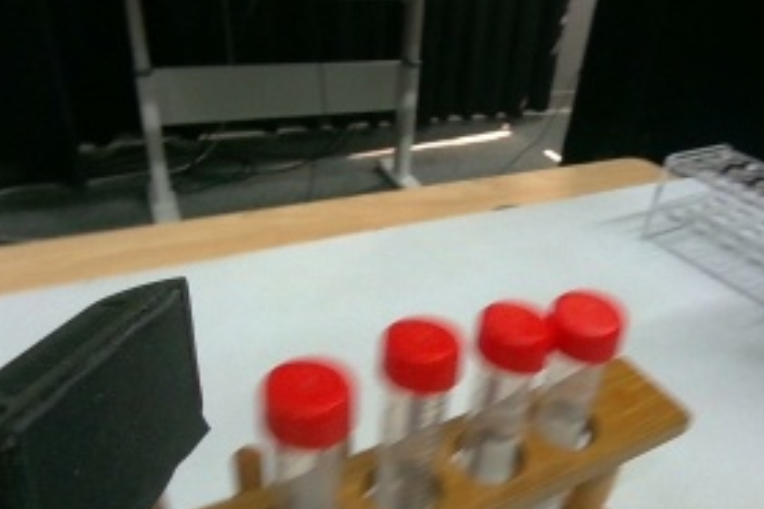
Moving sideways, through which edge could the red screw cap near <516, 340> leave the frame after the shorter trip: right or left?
right
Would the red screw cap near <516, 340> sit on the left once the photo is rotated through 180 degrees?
yes
